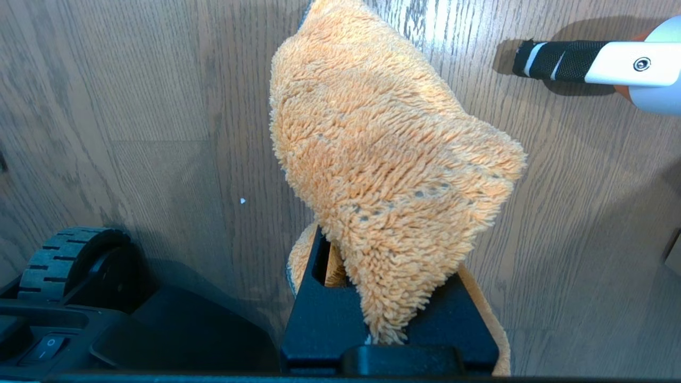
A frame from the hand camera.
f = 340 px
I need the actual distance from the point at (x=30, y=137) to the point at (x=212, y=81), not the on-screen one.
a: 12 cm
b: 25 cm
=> b
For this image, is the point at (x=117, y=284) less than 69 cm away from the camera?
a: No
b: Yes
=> b
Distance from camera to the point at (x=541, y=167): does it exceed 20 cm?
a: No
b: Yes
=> b
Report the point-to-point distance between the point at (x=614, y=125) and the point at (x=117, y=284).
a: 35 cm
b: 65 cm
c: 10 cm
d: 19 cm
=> b
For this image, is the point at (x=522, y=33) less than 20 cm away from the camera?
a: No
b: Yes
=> a
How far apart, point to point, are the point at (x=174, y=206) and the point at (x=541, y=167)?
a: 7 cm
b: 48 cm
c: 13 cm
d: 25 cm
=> b
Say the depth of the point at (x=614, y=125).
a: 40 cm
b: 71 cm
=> a
